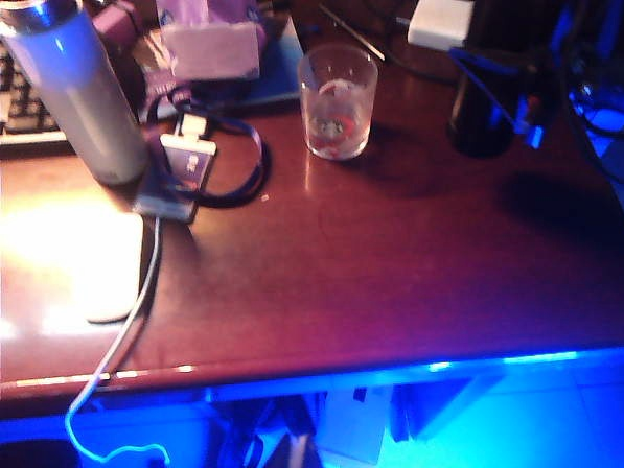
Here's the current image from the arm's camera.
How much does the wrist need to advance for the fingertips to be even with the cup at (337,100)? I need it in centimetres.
Approx. 40 centimetres.
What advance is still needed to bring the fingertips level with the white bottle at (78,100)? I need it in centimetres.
The white bottle at (78,100) is 35 centimetres ahead.
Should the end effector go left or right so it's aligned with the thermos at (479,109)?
Right, that's it.
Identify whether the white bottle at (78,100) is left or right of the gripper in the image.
My answer: left.
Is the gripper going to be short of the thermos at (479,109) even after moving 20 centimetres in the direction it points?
yes
